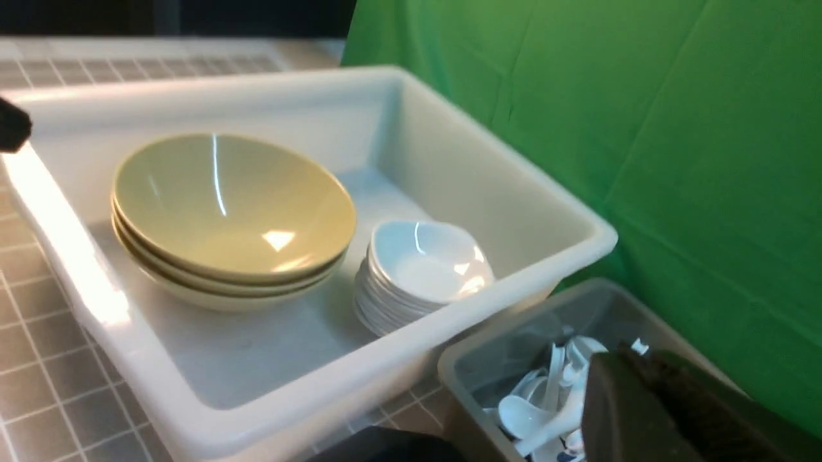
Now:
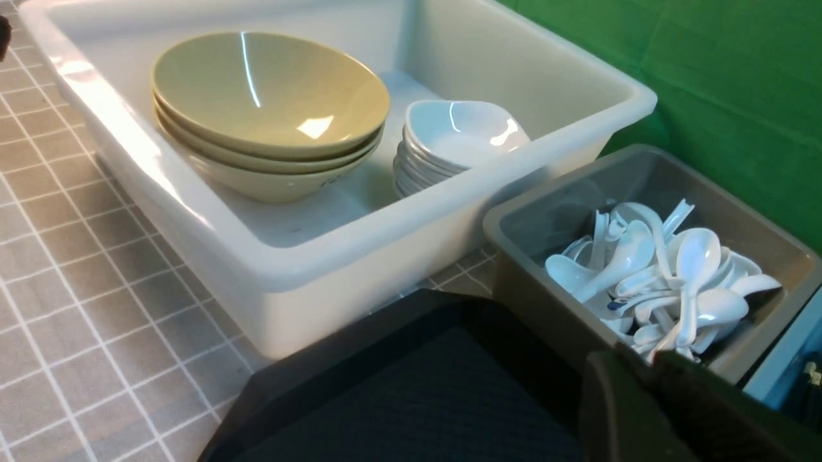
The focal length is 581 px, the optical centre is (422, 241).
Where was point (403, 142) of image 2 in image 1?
[366, 261]
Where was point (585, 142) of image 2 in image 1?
[546, 285]
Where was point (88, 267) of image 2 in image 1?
[19, 379]
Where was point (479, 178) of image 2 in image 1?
[436, 325]
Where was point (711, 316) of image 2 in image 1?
out of view
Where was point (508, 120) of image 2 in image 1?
[474, 248]
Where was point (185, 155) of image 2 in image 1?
[135, 270]
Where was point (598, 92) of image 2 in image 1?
[562, 223]
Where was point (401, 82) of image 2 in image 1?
[372, 181]
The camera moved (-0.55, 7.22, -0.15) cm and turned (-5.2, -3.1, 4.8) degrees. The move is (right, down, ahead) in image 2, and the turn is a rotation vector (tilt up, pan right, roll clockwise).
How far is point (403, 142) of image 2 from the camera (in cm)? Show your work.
Same point in image 1: (366, 261)
Lens distortion: small
With the camera's turn undone = (366, 261) rotated by (5.2, 3.1, -4.8) degrees = (397, 212)
Shift in y = 212 − 142 = 70 px
Pixels from centre = 212 − 241 = -29 px
Depth = (focal length × move down − pixels from centre × move ahead) / shift = (581 × 7.22 − (-29) × (-0.15)) / 70 = (4194.82 − 4.35) / 70 = 4190.47 / 70 = 59.9 cm
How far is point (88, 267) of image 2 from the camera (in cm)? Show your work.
Same point in image 1: (19, 379)
Lens distortion: small
With the camera's turn undone = (19, 379) rotated by (5.2, 3.1, -4.8) degrees = (81, 351)
Shift in y = 351 − 267 = 84 px
Pixels from centre = 351 − 241 = 110 px
Depth = (focal length × move down − pixels from centre × move ahead) / shift = (581 × 7.22 − 110 × (-0.15)) / 84 = (4194.82 − (-16.5)) / 84 = 4211.32 / 84 = 50.1 cm
